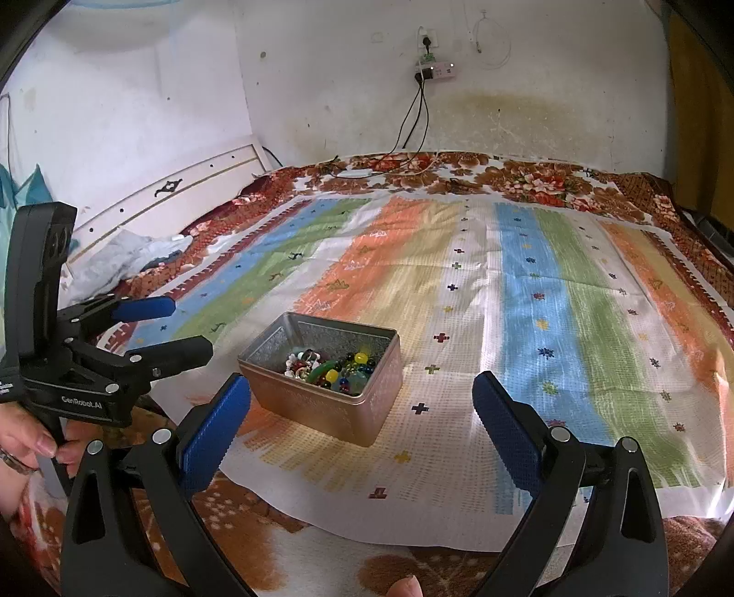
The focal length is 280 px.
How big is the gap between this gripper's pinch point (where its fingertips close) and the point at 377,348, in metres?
0.159

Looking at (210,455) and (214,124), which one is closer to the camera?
(210,455)

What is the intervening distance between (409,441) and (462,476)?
5.9 centimetres

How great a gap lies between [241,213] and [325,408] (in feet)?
3.112

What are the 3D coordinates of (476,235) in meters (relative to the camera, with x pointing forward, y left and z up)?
(0.563, -0.238, 0.140)

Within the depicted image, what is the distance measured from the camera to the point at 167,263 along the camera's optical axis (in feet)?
2.188

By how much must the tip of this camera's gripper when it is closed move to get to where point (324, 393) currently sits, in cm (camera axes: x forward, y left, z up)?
(8.4, 3.4, -3.6)

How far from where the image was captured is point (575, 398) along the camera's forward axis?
0.754ft

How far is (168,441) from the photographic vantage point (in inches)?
2.36

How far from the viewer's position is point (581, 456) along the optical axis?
0.173 feet

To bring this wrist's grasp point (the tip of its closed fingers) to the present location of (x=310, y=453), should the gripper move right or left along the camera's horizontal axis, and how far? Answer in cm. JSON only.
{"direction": "left", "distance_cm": 5.1}

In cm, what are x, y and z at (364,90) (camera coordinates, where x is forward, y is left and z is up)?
(98.4, 0.5, 92.0)

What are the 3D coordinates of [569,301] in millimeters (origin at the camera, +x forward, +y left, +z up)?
(361, -320, -1)

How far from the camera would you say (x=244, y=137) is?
3.952ft

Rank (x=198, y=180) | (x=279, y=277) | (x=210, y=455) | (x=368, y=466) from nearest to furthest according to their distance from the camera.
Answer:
(x=210, y=455), (x=368, y=466), (x=279, y=277), (x=198, y=180)

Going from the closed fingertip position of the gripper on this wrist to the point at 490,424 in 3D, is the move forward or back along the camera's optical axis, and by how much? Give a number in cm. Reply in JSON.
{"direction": "back", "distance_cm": 3.7}

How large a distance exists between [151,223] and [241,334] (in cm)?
83.9

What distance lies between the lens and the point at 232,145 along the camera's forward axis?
1146mm

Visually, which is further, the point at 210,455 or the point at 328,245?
the point at 328,245

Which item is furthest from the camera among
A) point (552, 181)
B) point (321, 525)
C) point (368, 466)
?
point (552, 181)

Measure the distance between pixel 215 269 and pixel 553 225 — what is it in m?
0.848

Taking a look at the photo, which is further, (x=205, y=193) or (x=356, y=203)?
(x=205, y=193)

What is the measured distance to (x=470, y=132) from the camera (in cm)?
95.1

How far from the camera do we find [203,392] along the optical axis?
0.293 meters

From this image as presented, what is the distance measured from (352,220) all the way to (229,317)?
41.8 centimetres

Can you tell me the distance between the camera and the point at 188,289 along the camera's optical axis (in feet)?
1.782

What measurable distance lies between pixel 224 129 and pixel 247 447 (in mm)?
1459
